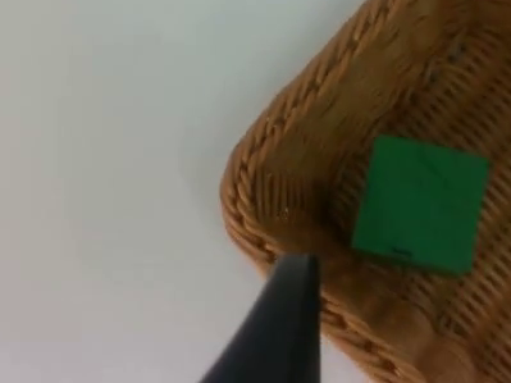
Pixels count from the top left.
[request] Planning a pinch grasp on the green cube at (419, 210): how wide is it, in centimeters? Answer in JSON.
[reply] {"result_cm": 5}
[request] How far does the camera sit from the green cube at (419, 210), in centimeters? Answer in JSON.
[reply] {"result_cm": 32}
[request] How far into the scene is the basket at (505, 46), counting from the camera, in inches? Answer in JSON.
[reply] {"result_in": 15}
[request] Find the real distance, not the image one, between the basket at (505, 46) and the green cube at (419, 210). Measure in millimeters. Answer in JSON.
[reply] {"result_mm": 110}
